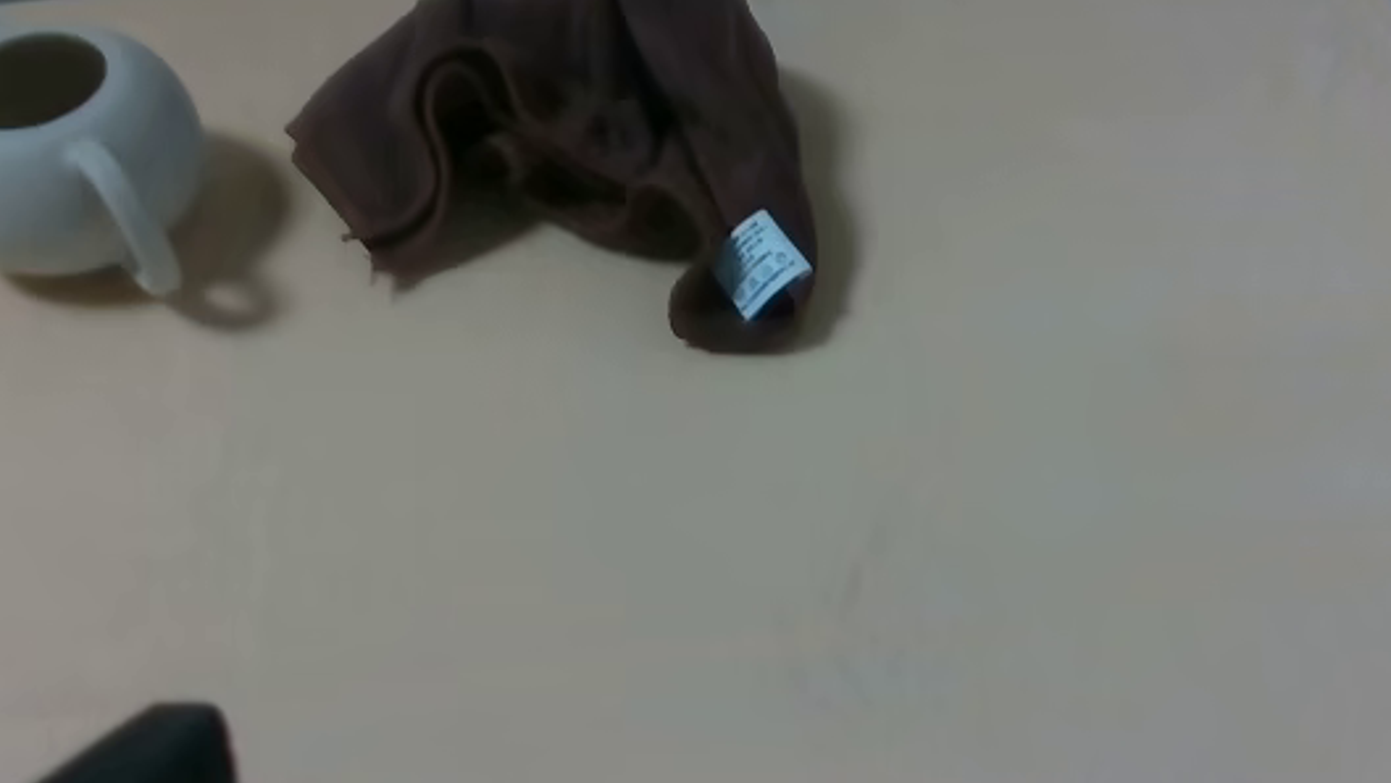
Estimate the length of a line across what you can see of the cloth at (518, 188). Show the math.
Physical span ≈ 14.7 cm
Endpoints: (358, 239), (786, 104)
Apparent span = sqrt((786 - 358)^2 + (239 - 104)^2) = 449 px
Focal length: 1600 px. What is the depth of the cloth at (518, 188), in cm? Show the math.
Depth = focal length * physical span / apparent span = 1600 * 14.7 / 449 = 52.4 cm
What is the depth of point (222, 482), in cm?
47.5
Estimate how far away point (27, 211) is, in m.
0.490
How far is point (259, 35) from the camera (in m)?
0.615
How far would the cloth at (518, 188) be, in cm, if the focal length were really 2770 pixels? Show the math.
Depth = focal length * physical span / apparent span = 2770 * 14.7 / 449 = 90.7 cm
